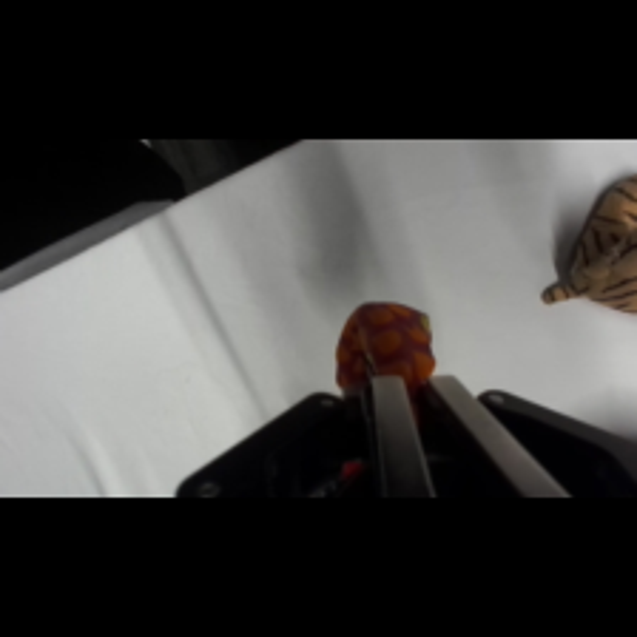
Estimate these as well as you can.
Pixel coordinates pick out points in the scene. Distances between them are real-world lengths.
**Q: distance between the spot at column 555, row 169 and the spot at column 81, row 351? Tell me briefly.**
Roughly 40.2 cm.

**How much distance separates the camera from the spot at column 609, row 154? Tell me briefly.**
24.1 cm, roughly.

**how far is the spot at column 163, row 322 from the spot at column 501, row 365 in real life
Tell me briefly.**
Close to 28.3 cm.

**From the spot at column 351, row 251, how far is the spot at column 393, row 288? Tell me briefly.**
About 4.5 cm, straight-line.

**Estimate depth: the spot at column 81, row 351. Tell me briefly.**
Roughly 29.8 cm from the viewpoint.

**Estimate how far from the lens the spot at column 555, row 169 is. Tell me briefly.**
24.5 cm from the camera.

